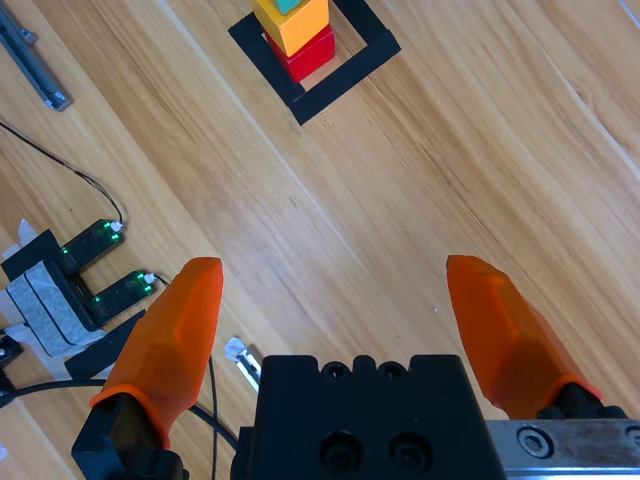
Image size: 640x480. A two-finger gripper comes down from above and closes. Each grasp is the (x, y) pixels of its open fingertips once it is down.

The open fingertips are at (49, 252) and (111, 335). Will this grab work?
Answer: Yes

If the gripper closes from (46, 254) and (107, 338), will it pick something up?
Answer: Yes

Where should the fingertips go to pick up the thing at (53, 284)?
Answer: [[60, 241], [119, 327]]

